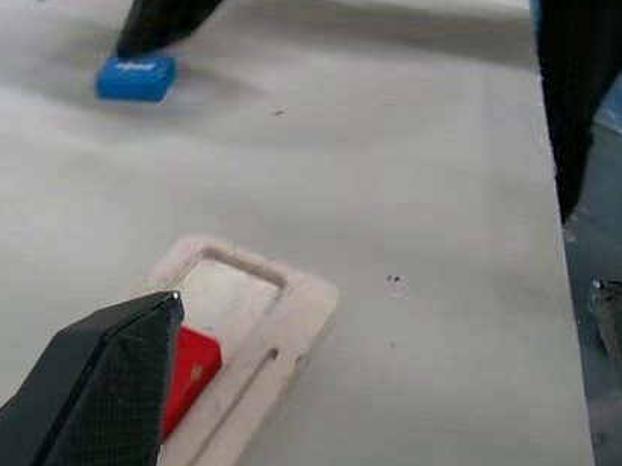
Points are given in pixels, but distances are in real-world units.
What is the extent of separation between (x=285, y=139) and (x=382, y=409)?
136 millimetres

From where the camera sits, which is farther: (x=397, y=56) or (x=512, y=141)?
(x=397, y=56)

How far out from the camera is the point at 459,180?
24.3 centimetres

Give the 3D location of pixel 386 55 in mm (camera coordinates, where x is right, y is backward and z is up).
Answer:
(41, -324, 95)

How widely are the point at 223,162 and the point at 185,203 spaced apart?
0.095ft

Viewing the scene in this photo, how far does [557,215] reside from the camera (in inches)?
9.06

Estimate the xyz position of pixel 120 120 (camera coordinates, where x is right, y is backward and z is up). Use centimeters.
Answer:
(-8.2, -26.6, 4.9)

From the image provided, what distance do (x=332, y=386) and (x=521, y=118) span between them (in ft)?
0.590

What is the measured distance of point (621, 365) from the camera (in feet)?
0.297

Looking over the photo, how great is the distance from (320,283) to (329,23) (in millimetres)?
206

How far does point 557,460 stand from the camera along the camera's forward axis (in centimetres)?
15.0

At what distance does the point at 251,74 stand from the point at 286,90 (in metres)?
0.022

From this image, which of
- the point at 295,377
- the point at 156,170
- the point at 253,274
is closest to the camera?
the point at 295,377

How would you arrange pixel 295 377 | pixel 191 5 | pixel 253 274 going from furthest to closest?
1. pixel 191 5
2. pixel 253 274
3. pixel 295 377

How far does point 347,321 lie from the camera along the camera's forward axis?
185 millimetres

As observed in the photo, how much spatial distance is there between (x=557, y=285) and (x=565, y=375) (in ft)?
0.129

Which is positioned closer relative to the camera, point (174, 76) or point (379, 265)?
point (379, 265)

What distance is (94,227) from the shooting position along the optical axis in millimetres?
214

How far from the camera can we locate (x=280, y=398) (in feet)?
0.532

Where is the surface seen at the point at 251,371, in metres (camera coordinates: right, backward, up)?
(-0.016, -0.167, -0.039)

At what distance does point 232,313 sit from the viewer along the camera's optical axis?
182mm

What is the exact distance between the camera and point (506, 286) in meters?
0.199

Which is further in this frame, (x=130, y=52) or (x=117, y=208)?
(x=130, y=52)
